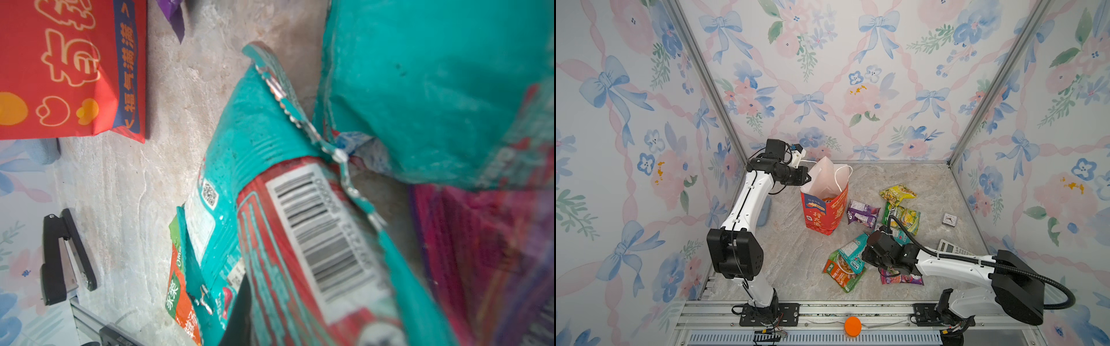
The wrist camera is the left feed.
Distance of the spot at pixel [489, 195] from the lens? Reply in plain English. Measured from the camera, the spot at pixel [489, 195] is 67 mm away.
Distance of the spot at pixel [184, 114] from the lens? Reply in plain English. Measured from the camera, the spot at pixel [184, 114] is 170 mm away.
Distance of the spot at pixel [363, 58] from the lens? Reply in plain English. Measured from the camera, the spot at pixel [363, 58] is 72 mm away.
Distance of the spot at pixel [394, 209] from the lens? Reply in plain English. Measured from the camera, the spot at pixel [394, 209] is 100 mm away.
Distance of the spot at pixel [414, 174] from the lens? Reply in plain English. Measured from the camera, the spot at pixel [414, 174] is 78 mm away.
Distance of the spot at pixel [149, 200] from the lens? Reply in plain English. Measured from the camera, the spot at pixel [149, 200] is 221 mm away.
